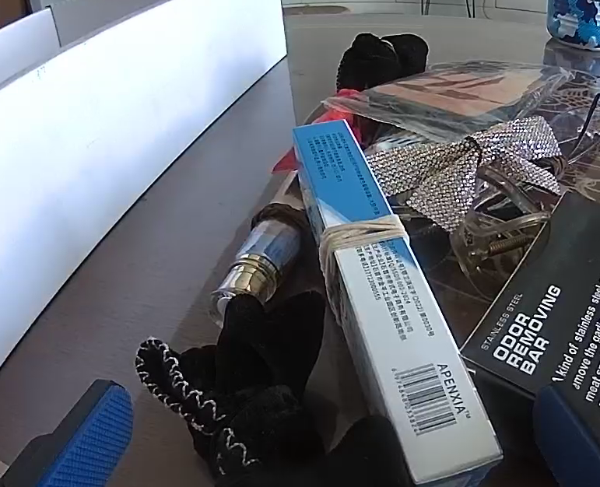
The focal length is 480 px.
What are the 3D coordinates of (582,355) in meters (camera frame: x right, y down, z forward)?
(0.076, 0.031, 0.111)

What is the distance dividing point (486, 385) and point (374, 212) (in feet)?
0.200

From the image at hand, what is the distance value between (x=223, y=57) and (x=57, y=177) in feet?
0.603

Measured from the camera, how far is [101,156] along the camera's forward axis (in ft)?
0.749

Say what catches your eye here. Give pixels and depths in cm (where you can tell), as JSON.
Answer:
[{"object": "black glove", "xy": [310, 485], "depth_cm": 8.9}, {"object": "long white-and-blue box", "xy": [396, 306], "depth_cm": 11.9}, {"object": "small glass bottle", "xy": [257, 264]}, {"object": "sparkly silver bow", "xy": [450, 167], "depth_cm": 16.7}]

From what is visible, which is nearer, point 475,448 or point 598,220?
point 475,448

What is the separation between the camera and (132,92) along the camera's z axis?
245 millimetres

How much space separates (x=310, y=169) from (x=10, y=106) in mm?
128

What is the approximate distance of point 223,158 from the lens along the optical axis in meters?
0.293

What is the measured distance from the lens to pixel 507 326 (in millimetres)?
123

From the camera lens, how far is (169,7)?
25.9cm

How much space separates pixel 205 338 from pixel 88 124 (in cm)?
12.2

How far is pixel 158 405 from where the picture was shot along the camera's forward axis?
0.157 meters

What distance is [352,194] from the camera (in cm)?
15.0

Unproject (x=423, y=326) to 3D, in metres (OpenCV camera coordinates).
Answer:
(0.030, 0.021, 0.114)

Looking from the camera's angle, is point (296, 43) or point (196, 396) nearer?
point (196, 396)

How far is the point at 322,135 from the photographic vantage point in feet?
0.574

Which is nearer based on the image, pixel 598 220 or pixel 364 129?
pixel 598 220
